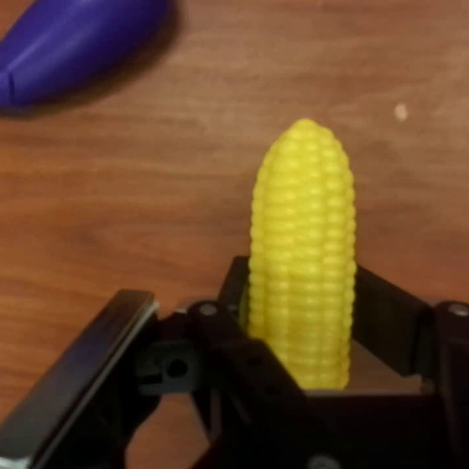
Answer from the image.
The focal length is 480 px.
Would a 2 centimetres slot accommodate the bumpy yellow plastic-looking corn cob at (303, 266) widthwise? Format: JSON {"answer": false}
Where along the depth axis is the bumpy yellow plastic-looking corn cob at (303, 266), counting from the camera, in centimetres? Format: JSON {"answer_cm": 14}
